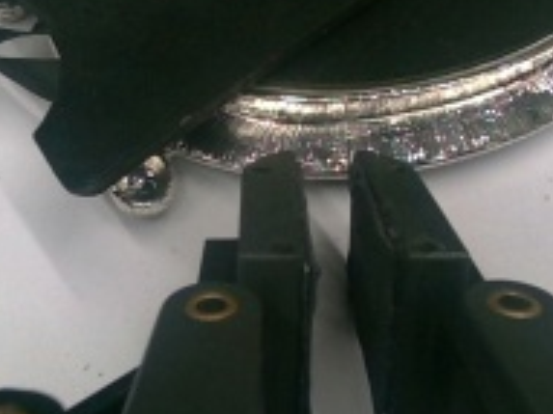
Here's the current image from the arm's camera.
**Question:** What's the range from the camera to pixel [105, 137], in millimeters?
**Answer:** 101 mm

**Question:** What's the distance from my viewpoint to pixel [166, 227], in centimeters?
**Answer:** 11.6 cm

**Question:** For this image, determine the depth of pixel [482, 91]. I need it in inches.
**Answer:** 4.9 in

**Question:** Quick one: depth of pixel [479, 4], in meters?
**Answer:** 0.127 m

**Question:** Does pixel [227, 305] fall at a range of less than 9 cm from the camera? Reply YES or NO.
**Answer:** YES

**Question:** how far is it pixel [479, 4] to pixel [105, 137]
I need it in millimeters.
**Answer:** 80 mm

